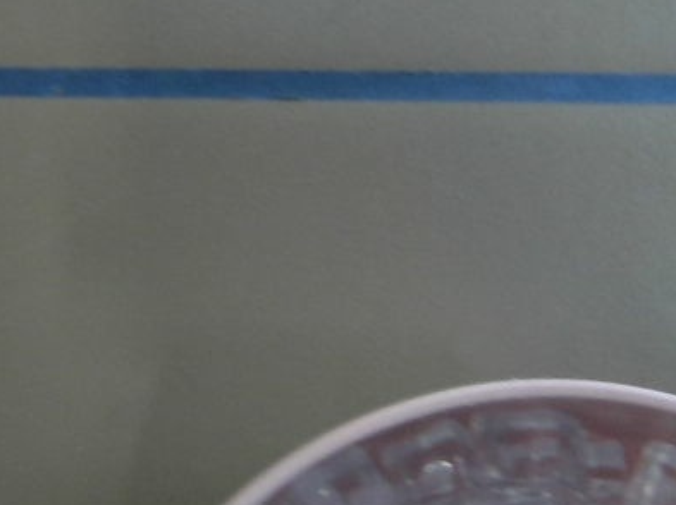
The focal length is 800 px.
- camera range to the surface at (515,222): 10.5 inches
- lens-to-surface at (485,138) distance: 10.5 inches
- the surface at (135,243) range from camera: 10.3 inches
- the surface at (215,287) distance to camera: 10.3 inches
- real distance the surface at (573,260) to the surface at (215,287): 4.7 inches
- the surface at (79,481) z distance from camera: 10.2 inches
